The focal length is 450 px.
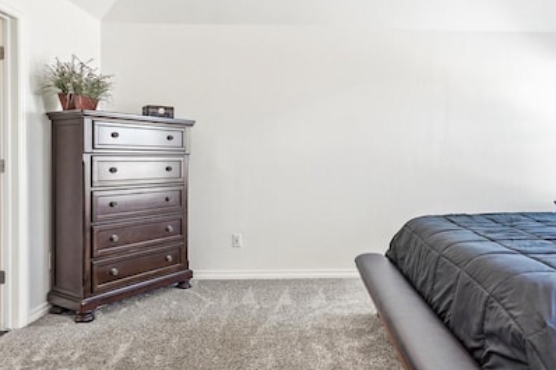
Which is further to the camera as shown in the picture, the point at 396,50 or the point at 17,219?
the point at 396,50

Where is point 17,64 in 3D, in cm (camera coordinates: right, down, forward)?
(-167, -79, 306)

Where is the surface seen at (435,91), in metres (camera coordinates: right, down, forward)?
(1.49, -0.88, 4.03)

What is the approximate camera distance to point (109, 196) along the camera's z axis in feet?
10.9

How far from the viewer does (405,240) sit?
105 inches

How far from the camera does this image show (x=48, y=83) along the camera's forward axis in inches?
132

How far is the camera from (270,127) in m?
4.13

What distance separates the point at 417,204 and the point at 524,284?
2.80m

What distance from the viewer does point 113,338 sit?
2.86m

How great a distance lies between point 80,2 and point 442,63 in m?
3.15

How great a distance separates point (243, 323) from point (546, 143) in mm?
3203

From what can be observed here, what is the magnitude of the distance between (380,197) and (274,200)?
99cm

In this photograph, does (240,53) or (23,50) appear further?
(240,53)

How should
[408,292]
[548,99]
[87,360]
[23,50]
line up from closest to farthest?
1. [408,292]
2. [87,360]
3. [23,50]
4. [548,99]

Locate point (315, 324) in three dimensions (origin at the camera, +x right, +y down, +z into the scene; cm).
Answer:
(25, 91, 295)

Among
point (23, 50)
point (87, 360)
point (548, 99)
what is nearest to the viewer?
point (87, 360)

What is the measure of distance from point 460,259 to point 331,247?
235cm

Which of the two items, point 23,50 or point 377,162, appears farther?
point 377,162

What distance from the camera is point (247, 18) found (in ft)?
13.2

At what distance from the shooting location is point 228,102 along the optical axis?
4.13 meters

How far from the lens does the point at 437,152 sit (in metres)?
4.06

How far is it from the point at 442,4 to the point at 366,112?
117 centimetres

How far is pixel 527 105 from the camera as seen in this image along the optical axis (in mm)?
3965
